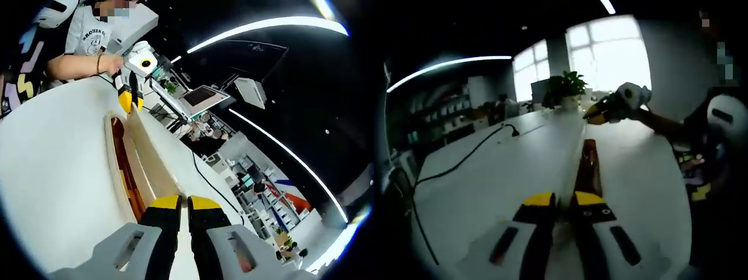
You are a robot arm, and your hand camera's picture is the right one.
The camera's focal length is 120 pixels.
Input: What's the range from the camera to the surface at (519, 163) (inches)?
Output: 11.7 inches
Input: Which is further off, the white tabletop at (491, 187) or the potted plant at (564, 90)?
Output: The potted plant
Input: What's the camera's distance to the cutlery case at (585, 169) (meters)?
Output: 0.214 meters
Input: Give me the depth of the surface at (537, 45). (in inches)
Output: 110.5 inches
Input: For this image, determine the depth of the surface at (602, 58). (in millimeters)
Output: 2131 millimeters
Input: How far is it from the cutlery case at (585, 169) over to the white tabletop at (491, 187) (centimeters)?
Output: 19.8 centimeters
